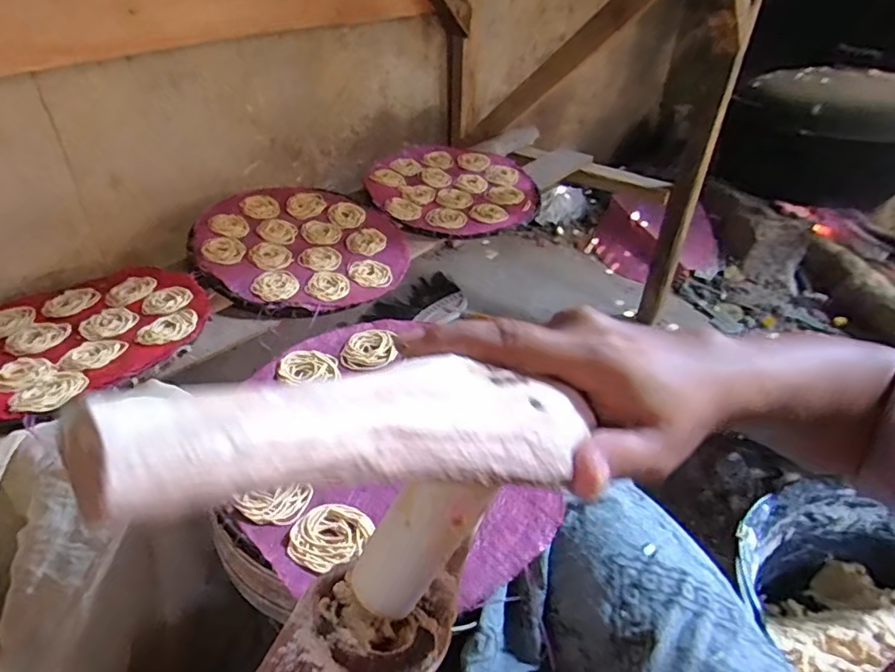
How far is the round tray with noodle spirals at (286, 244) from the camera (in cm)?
91.8
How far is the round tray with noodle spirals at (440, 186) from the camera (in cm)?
110.7
